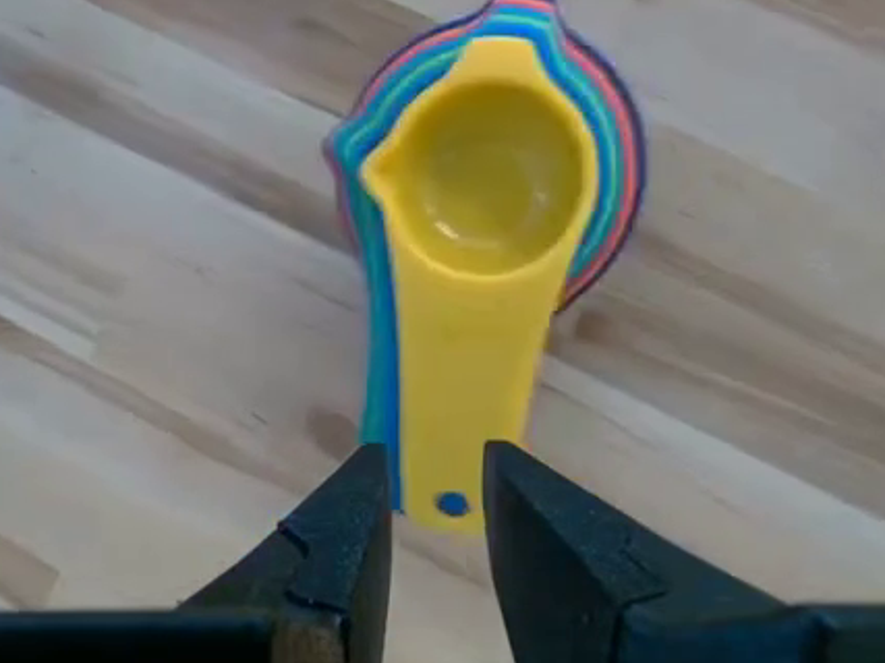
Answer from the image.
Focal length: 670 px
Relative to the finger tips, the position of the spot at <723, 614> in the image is lower.
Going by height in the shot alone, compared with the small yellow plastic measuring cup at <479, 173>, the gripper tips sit lower.
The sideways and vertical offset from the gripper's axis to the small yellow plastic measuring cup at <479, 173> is 0.017 m to the right and 0.037 m up.
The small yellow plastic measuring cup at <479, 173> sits 0.102 m from the gripper's fingertips.
